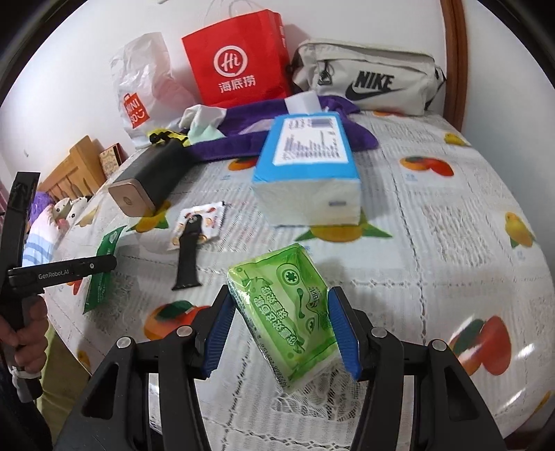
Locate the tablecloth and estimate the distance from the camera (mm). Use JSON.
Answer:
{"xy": [451, 243], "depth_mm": 157}

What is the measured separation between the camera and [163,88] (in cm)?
38.3

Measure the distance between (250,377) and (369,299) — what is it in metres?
0.102

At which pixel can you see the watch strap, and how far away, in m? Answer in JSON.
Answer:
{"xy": [189, 253], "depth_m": 0.202}

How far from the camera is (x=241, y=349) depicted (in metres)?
0.136

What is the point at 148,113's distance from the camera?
406mm

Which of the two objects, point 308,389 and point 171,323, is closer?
point 308,389

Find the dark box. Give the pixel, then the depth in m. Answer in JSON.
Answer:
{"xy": [152, 180], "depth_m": 0.250}

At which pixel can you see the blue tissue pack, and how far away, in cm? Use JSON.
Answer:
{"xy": [308, 173], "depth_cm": 16.3}

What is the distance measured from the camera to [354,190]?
163 mm

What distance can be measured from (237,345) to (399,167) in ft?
0.900

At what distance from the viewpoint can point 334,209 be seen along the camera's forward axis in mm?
182

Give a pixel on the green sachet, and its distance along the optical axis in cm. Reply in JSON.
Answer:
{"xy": [101, 277], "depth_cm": 17.0}

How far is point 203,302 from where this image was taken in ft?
0.544

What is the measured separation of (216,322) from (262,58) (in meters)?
0.521

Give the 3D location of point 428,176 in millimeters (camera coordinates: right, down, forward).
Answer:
(189, -77, 222)

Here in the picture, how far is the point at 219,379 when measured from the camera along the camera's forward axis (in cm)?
12.2

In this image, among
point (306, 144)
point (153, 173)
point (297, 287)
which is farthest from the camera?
point (153, 173)

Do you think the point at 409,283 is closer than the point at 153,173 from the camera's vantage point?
Yes

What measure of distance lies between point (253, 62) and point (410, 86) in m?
0.362

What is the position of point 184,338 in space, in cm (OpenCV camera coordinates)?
(-3.7, 3.8, 6.8)

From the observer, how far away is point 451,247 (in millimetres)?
153

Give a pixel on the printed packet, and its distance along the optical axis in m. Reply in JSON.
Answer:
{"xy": [205, 218], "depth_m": 0.234}
